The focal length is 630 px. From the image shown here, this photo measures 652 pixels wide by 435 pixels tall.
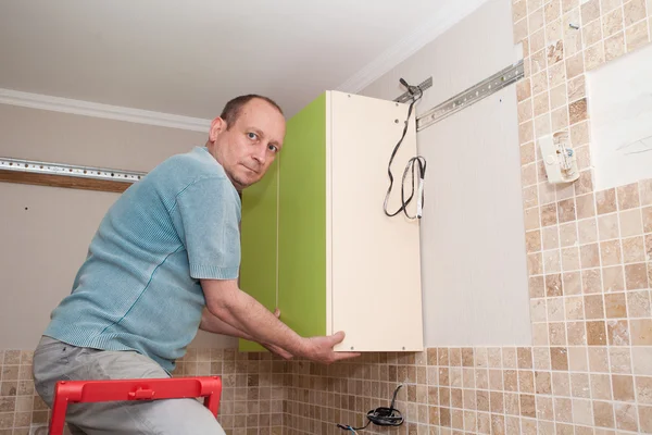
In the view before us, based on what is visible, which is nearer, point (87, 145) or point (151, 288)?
point (151, 288)

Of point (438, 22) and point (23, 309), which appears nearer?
point (438, 22)

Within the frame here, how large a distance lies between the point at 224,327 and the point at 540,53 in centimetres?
146

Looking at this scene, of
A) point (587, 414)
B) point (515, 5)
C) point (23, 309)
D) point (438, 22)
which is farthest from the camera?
point (23, 309)

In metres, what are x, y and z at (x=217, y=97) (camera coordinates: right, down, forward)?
(-0.56, -0.62, 3.29)

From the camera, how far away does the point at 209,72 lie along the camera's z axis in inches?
118

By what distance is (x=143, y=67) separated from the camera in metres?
2.94

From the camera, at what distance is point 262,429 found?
3393 mm

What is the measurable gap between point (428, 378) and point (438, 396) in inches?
3.1

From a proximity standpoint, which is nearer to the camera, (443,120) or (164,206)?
(164,206)

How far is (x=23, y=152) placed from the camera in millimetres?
3143

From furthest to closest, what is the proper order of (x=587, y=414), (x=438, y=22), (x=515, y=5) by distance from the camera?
(x=438, y=22)
(x=515, y=5)
(x=587, y=414)

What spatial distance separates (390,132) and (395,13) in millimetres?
456

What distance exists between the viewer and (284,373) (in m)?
3.46

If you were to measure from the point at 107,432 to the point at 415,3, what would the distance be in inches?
70.3

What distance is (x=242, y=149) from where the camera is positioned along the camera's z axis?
221 centimetres

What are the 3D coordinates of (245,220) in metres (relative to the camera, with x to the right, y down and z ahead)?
(-0.39, 0.01, 3.03)

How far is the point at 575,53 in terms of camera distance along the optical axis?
182 centimetres

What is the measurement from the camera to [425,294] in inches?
92.9

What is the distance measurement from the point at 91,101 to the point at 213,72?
77cm

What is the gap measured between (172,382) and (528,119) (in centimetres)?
129

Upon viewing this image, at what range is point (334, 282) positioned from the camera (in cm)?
221

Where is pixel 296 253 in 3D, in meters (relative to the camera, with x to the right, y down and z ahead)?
(-0.12, 0.14, 2.48)
